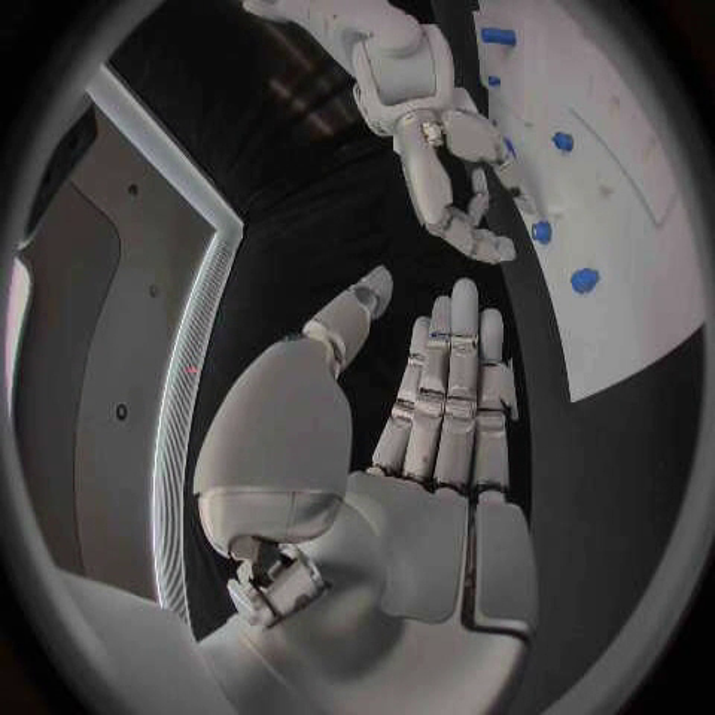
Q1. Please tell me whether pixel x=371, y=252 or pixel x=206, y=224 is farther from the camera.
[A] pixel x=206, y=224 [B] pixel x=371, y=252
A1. A

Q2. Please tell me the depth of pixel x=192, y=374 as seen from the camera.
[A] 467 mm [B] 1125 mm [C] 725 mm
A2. B

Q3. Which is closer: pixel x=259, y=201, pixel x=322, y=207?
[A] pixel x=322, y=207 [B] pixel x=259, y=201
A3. A

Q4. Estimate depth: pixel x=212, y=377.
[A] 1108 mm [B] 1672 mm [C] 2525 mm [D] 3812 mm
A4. A

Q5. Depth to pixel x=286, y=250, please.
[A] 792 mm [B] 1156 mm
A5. B

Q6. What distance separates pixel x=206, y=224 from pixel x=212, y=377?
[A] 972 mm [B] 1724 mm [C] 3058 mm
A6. A

